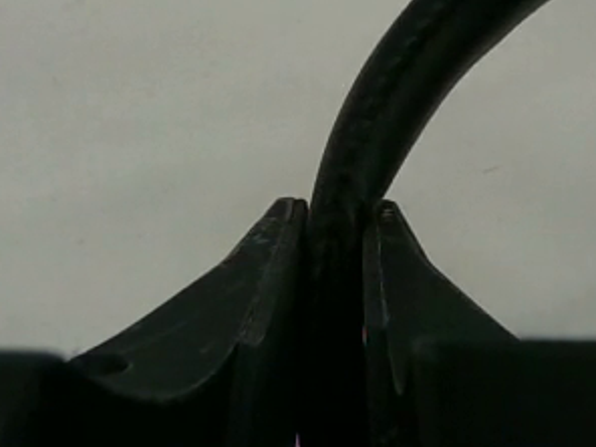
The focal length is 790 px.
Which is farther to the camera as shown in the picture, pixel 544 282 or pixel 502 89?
pixel 502 89

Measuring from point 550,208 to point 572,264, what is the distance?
3.5 cm

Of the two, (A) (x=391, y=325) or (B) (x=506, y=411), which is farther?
(A) (x=391, y=325)

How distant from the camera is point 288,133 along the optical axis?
426 mm

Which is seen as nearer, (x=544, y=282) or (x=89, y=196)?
(x=89, y=196)

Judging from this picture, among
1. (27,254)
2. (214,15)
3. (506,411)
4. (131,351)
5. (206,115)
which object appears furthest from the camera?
(214,15)

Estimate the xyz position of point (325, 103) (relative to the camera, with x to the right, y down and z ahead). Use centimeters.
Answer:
(1.5, -6.8, 44.0)

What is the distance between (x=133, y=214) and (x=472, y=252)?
0.18m

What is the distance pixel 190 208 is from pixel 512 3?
284 mm

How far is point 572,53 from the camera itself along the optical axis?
51.1 centimetres

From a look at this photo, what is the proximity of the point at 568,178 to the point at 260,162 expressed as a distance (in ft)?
0.62

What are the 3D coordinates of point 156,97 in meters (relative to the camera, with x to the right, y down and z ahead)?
(-0.074, -0.066, 0.415)

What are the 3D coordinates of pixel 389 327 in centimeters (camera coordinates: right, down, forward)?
(1.0, 1.1, 8.8)

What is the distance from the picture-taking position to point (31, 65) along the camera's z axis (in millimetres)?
405

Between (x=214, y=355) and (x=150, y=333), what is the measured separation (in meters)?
0.01

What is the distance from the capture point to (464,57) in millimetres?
126

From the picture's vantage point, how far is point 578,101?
0.49 meters

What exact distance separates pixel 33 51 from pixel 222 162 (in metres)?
0.11

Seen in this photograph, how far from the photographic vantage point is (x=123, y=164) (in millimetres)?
395

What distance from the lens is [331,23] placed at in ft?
1.53

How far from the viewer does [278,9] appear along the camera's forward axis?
18.19 inches

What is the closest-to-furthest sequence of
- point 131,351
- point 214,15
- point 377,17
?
point 131,351, point 214,15, point 377,17

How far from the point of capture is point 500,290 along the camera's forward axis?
16.49 inches
